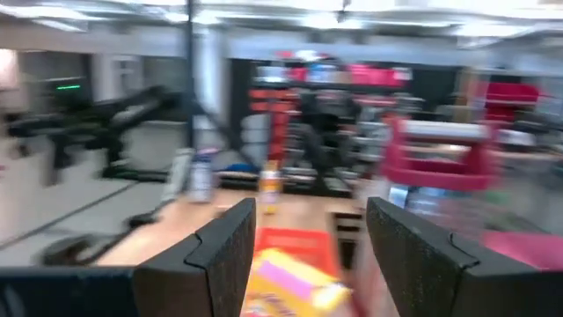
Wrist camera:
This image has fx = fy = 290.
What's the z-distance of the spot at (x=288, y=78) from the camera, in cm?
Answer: 265.5 cm
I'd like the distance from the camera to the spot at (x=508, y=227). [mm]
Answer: 2596 mm
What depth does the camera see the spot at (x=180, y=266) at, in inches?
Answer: 2.3 in
